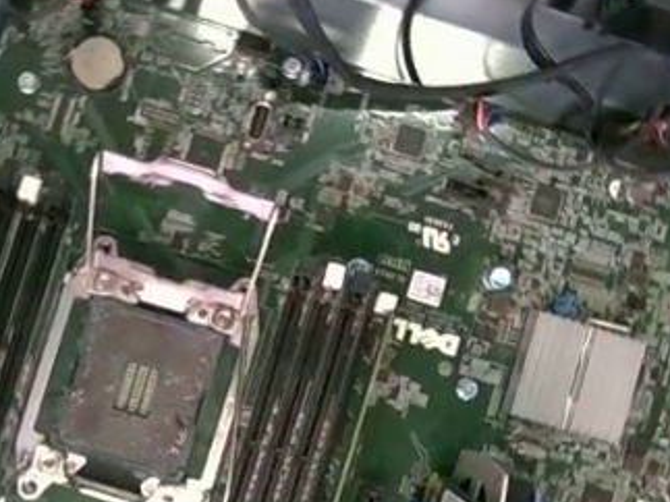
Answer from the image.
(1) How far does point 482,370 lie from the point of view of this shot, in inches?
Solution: About 12.7 in
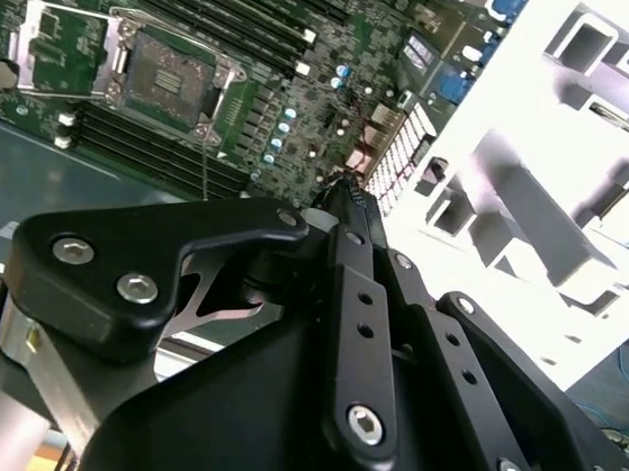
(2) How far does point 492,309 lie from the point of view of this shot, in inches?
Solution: About 18.1 in
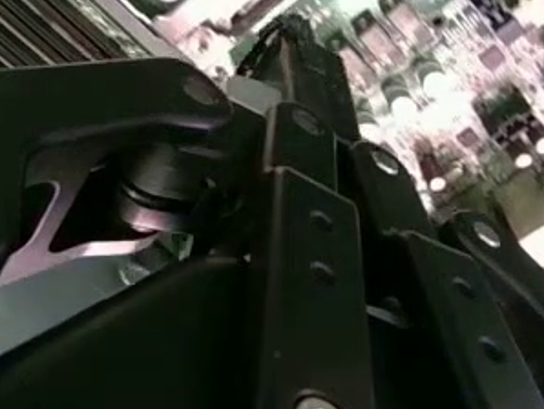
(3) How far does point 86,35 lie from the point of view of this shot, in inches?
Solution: About 8.4 in
